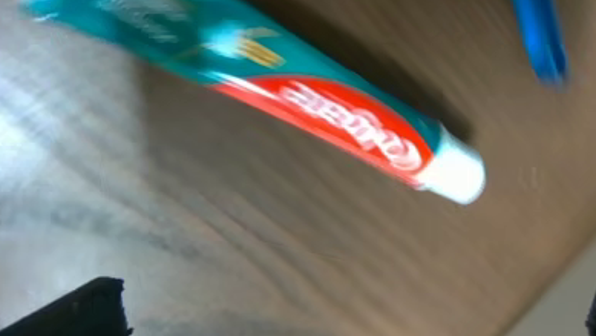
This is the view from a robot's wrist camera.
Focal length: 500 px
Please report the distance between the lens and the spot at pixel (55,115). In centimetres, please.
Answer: Roughly 14.9 cm from the viewpoint.
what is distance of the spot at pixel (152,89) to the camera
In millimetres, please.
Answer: I'd estimate 152 mm.
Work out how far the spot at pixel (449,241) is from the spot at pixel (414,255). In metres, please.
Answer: About 0.016 m apart.
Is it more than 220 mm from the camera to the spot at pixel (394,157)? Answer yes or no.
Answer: no
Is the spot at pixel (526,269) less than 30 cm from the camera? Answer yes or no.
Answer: yes
